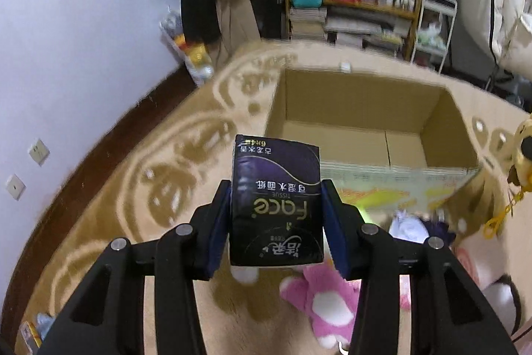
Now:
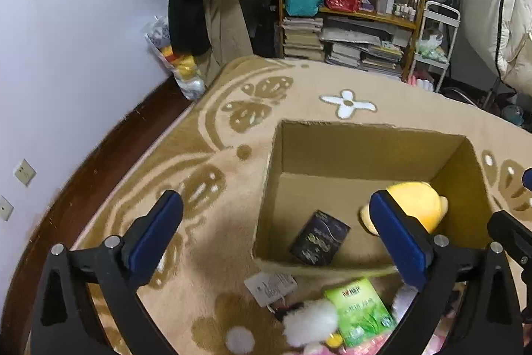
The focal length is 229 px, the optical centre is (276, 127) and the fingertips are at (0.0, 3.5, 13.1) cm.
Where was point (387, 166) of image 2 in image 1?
[379, 116]
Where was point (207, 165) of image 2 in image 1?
[221, 119]
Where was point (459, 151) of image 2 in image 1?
[441, 102]
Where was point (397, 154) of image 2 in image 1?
[386, 104]
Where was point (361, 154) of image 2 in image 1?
[354, 101]
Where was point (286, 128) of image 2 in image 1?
[288, 75]
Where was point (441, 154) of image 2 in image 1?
[426, 104]
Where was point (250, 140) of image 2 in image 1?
[259, 100]
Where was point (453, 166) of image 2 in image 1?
[438, 117]
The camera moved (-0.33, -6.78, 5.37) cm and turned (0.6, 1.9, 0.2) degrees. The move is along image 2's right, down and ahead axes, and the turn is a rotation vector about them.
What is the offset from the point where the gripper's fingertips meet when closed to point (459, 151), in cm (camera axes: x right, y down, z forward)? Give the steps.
Match in image 1: (441, 102)
Lens distortion: too large to triangulate
Depth ≈ 22.6 cm
Right of the camera ≈ 23.8 cm
Down from the camera ≈ 3.2 cm
From the fingertips = (right, down, depth) − fingertips = (23.8, 3.2, 22.6) − (0.0, 3.5, 13.1) = (23.8, -0.3, 9.5) cm
Between the fingers? no
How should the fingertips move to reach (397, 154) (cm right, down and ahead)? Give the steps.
Match in image 1: (386, 104)
Lens distortion: too large to triangulate
Depth ≈ 25.6 cm
Right of the camera ≈ 15.1 cm
Down from the camera ≈ 3.4 cm
From the fingertips = (right, down, depth) − fingertips = (15.1, 3.4, 25.6) − (0.0, 3.5, 13.1) = (15.1, -0.1, 12.5) cm
Between the fingers? no
